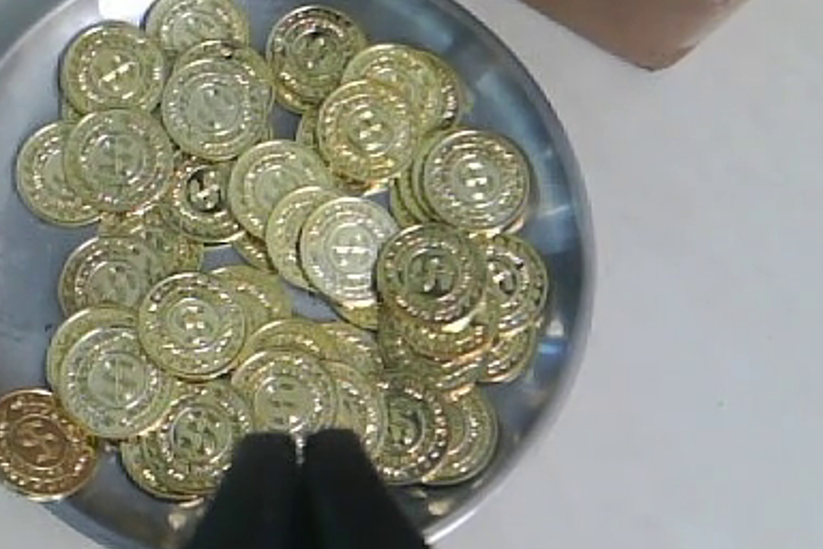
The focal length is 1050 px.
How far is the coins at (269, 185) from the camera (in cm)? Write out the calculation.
True size: about 3.3 cm
Edges: (231, 208), (317, 157)
Size in pixels = sqrt((317 - 231)^2 + (208 - 157)^2) = 100 px
Distance = focal length * true size / size in pixels = 1050 * 3.3 / 100 = 34.6 cm
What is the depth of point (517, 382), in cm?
32.1
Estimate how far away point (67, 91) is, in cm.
33.7
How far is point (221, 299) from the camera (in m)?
0.323
